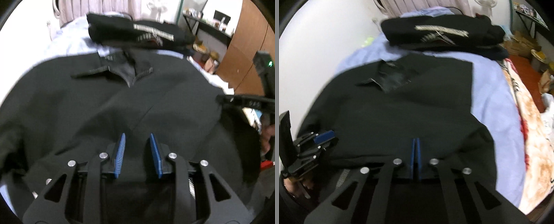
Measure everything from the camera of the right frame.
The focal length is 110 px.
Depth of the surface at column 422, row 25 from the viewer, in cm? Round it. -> 25 centimeters
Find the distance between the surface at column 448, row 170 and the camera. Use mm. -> 70 millimeters
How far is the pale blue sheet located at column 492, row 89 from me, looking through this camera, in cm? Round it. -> 19 centimeters
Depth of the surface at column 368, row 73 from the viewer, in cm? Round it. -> 32 centimeters
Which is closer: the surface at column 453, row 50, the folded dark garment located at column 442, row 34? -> The folded dark garment located at column 442, row 34
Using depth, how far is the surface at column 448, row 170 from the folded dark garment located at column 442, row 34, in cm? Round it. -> 34 centimeters
